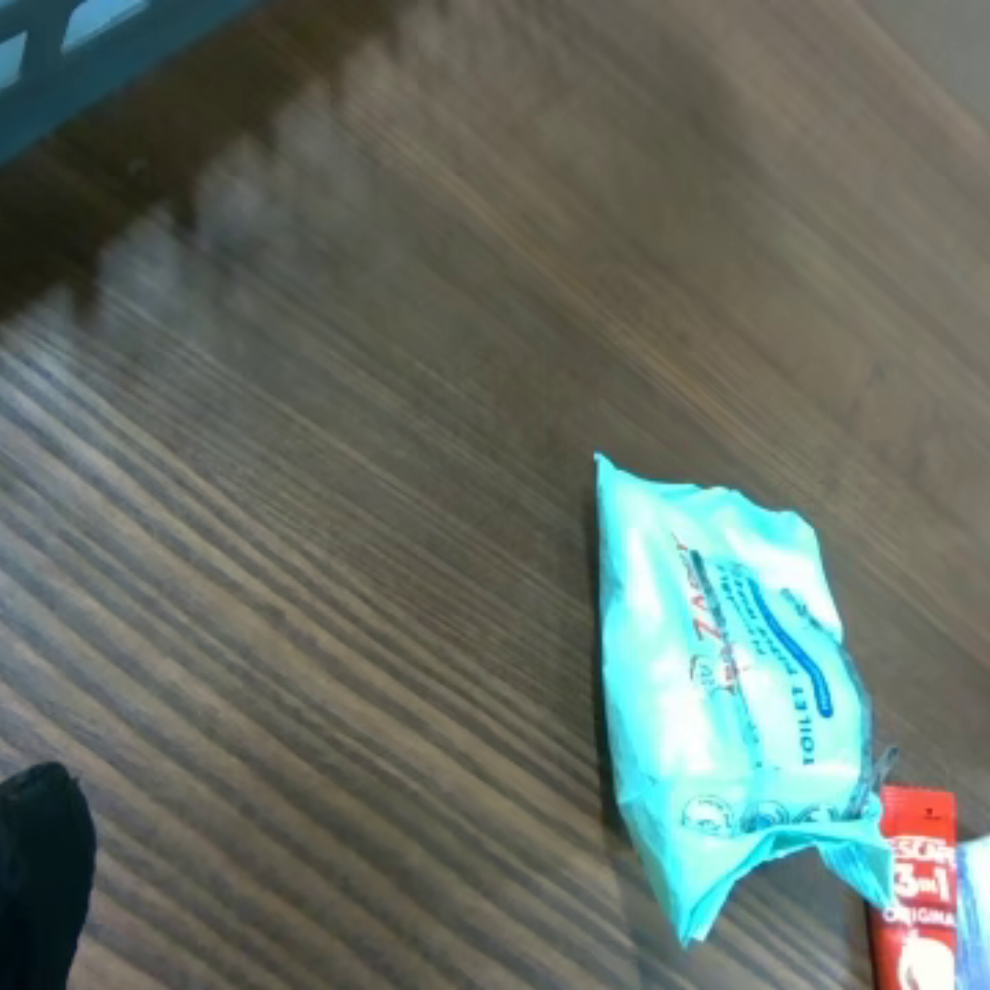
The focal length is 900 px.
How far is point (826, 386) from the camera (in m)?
0.35
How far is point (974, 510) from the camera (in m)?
0.37
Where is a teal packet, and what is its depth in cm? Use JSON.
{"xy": [749, 774], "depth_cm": 20.0}
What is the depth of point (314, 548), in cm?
20.9
